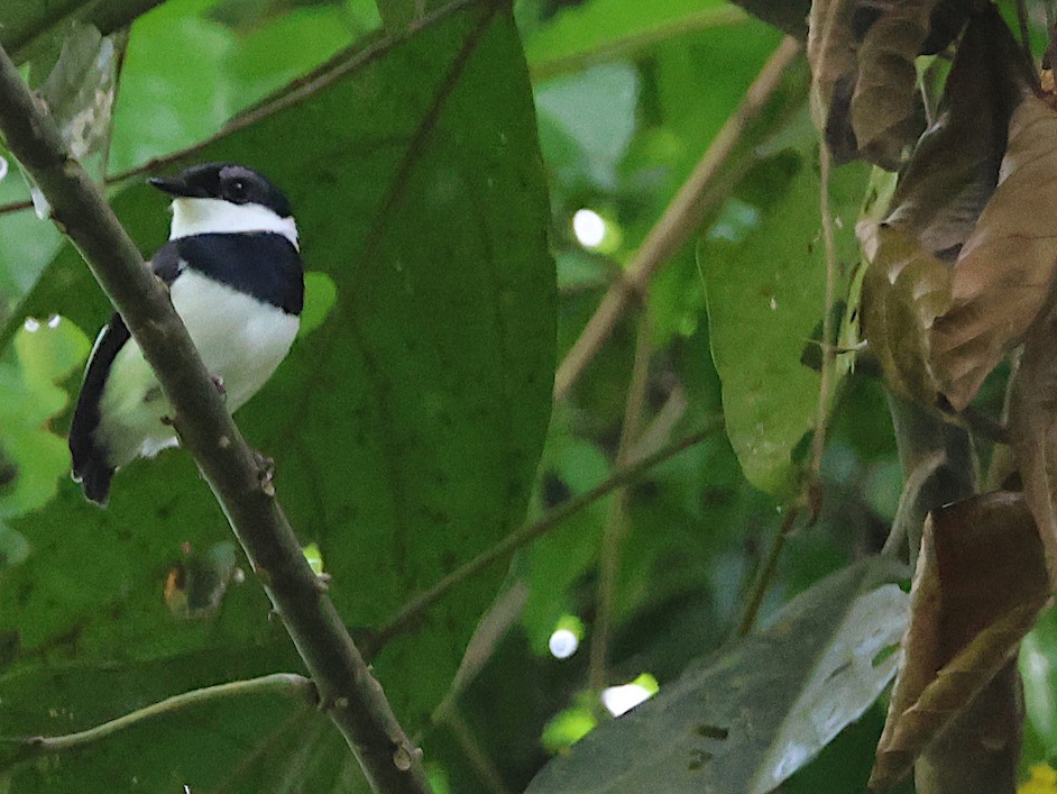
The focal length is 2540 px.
[request] What's the camera depth reading for the green leaf @ <355, 386>?
[reply] 25.5 inches
[request] Could you estimate how much farther the point at <167, 527> is from the camera than the point at <895, 322>?
[reply] 8.6 inches
[request] How far does the camera sit from the black and white bird?
[reply] 28.3 inches
[request] What's the distance to the point at <285, 392> from the camera position?
[reply] 25.7 inches
[request] What distance is the point at <259, 237> from the camera at?
[reply] 28.7 inches
